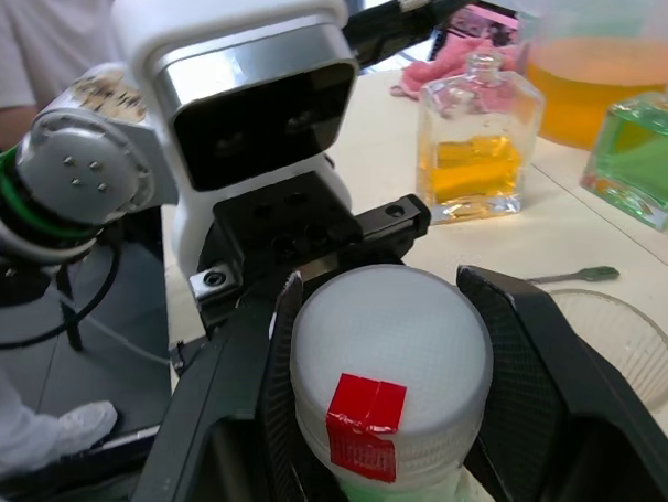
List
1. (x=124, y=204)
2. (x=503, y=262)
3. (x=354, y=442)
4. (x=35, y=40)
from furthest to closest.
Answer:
1. (x=35, y=40)
2. (x=503, y=262)
3. (x=124, y=204)
4. (x=354, y=442)

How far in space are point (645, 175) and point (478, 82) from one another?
173mm

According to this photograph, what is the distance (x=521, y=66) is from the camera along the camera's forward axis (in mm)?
514

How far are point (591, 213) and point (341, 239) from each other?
1.226ft

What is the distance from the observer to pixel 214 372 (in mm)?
62

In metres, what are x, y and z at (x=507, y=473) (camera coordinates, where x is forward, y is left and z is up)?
(0.070, -0.028, -0.036)

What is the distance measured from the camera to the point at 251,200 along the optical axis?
129 mm

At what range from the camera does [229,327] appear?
71 mm

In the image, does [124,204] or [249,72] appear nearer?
[249,72]

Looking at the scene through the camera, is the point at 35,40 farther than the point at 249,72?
Yes

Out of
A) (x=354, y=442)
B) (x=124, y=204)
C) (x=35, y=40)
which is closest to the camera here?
(x=354, y=442)

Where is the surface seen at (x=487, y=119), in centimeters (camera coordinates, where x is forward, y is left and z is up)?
(35.9, -12.8, 10.9)

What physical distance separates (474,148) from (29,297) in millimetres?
343

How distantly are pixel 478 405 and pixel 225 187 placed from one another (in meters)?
0.09

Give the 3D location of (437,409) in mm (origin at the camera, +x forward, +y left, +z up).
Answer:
(69, -16, -25)

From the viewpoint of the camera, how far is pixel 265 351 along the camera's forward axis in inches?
2.56

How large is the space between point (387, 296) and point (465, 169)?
32.4cm

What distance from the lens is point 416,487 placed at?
77 millimetres

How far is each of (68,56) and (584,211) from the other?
3.026 feet

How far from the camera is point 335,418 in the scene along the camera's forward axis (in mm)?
69

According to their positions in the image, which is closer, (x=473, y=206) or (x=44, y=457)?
(x=473, y=206)

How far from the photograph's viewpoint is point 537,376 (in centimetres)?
6.2

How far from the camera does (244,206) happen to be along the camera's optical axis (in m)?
0.13
